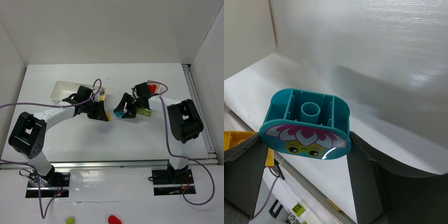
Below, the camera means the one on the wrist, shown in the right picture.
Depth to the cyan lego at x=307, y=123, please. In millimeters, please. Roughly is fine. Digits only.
112
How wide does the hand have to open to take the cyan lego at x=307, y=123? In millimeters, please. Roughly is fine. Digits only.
59
